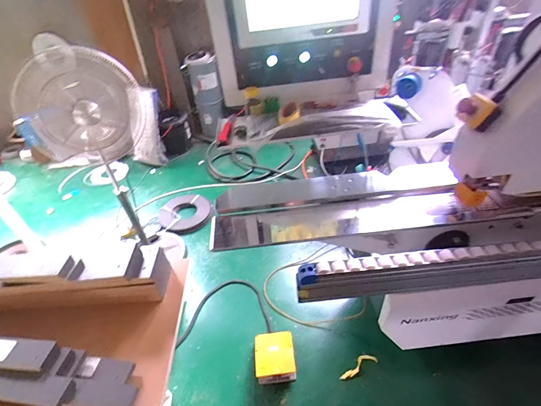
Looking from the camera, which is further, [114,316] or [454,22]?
[454,22]

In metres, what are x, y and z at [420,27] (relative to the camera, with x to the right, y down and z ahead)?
(0.966, -1.133, 1.958)

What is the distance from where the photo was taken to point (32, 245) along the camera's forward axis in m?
1.683

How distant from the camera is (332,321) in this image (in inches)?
61.73

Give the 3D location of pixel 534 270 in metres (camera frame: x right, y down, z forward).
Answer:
(0.695, 0.178, 0.798)

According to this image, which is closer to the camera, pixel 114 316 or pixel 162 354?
pixel 162 354

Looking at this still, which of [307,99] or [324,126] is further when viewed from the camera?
[307,99]

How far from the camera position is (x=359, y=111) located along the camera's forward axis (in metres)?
1.028

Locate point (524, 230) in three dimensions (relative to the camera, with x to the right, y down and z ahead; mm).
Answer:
(741, 79, 886)

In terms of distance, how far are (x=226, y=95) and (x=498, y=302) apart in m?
1.234

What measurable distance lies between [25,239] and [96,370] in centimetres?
135.4

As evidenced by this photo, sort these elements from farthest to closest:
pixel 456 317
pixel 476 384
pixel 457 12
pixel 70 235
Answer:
pixel 70 235 → pixel 457 12 → pixel 476 384 → pixel 456 317

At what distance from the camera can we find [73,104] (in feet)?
4.100

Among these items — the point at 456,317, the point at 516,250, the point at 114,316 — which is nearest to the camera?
the point at 516,250

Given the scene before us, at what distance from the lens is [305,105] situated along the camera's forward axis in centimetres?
105.5

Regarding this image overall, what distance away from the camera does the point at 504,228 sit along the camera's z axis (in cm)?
87.7

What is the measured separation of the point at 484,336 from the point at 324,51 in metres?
1.304

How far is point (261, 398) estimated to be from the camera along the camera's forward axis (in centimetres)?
136.3

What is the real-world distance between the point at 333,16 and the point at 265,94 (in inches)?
12.79

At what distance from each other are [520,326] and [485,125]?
90.0 centimetres

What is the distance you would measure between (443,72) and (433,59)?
25.53 inches

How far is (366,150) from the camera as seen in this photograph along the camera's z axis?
2.385 meters

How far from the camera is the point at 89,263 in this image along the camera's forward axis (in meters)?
1.973
